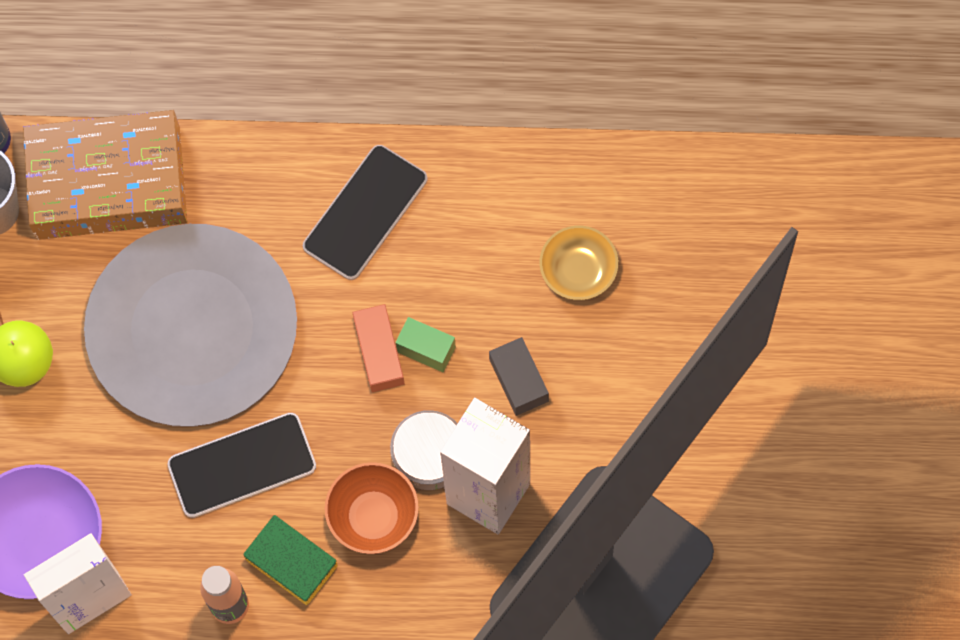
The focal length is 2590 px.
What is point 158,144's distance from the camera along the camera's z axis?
297.3 centimetres

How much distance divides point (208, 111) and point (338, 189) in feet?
3.235

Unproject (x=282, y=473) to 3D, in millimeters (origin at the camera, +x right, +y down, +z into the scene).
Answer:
(-221, 172, 2894)

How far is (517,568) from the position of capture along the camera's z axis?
2.852 metres

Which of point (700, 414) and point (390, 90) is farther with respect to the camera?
point (390, 90)

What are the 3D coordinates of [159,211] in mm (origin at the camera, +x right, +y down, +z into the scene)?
(-366, -124, 2952)

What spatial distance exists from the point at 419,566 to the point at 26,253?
589mm

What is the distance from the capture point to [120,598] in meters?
2.847

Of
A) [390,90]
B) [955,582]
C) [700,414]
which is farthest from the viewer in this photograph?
[390,90]

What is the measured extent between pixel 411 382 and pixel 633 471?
500 mm

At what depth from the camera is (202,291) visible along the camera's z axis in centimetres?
296.7

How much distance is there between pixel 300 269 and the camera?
2978 mm

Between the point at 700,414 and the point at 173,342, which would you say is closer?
the point at 700,414

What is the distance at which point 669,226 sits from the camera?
117.52 inches

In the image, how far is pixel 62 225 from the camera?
296.0 cm

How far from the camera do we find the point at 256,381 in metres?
2.922

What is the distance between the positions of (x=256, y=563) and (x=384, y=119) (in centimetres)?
123.7
